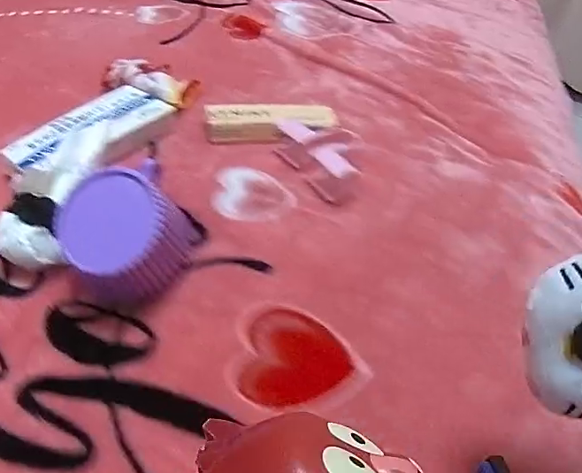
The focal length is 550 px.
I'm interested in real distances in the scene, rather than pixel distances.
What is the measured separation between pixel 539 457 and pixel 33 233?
28.2cm

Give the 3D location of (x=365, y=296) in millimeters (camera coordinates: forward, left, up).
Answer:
(284, -39, -32)

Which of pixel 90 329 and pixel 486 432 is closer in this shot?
pixel 486 432

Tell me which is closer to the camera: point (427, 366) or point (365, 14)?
point (427, 366)

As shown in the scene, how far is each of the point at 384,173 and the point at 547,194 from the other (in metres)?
0.14

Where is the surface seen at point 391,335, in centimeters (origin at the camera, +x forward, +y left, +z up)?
(26.7, -5.0, -4.9)

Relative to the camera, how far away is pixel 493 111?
47.7 cm

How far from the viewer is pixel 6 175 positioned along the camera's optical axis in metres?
0.34

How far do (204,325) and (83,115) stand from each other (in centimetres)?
19.2

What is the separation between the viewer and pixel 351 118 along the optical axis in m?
0.42

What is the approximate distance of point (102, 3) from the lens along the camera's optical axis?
0.57 metres

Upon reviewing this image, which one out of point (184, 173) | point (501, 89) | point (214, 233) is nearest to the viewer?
point (214, 233)

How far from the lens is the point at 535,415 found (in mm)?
244

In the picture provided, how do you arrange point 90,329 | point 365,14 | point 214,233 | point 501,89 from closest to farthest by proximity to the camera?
point 90,329 < point 214,233 < point 501,89 < point 365,14

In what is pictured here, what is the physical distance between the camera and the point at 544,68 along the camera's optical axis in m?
0.61

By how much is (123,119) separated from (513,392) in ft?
0.97

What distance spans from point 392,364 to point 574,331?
117 mm

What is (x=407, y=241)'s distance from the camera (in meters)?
0.32

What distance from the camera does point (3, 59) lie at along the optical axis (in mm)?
466

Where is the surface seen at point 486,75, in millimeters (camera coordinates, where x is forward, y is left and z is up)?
(532, -198, 177)

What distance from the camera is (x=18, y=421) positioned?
0.21m

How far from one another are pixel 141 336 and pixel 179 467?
0.07 m

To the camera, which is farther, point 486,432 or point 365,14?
point 365,14
